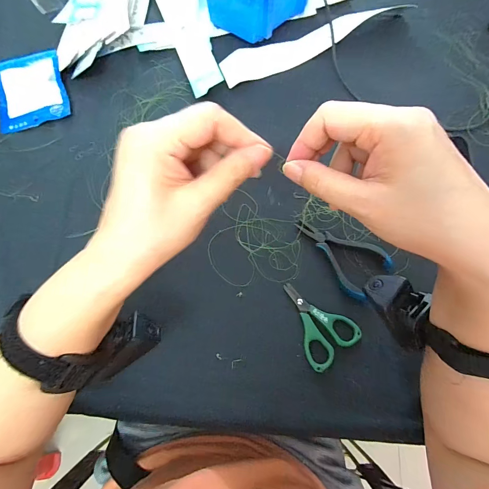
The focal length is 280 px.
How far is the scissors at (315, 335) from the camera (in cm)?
32.1
